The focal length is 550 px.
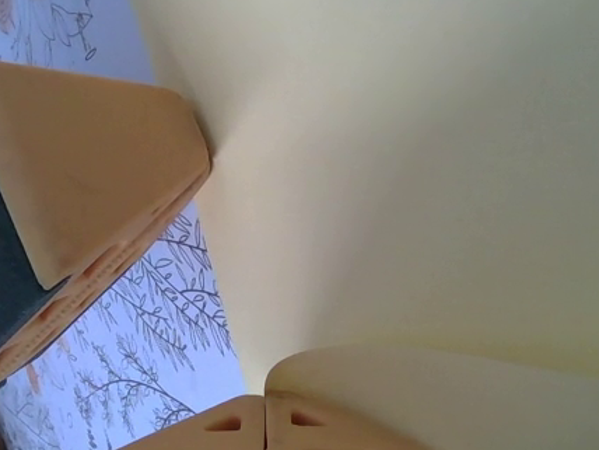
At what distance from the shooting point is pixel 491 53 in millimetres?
60

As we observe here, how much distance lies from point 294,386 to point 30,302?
48 millimetres

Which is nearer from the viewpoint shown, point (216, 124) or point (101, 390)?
point (216, 124)

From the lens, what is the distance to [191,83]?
4.06 inches

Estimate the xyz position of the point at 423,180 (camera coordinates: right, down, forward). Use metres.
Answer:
(0.015, -0.006, 0.070)

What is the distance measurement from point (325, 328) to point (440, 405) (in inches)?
0.89

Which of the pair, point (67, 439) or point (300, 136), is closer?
point (300, 136)

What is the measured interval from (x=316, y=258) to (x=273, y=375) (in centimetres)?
2.8

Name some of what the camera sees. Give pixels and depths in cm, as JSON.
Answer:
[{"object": "paper", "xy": [444, 125], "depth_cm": 6.6}]

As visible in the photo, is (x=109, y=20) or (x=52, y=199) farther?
(x=109, y=20)

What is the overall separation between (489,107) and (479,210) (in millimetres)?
12

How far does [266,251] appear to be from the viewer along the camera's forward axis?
9.8cm

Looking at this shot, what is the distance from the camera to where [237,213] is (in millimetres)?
102

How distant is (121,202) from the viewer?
8.4 cm

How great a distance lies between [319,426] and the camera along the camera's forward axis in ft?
0.262

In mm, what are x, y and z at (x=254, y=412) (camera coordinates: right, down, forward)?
(-7, 28, 83)

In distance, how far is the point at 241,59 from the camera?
0.297 feet

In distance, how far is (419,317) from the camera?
0.076 m
